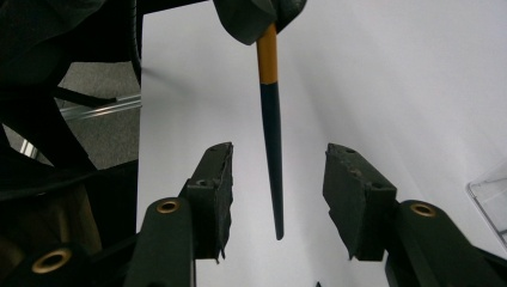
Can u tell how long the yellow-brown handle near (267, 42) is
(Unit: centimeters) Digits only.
1.9
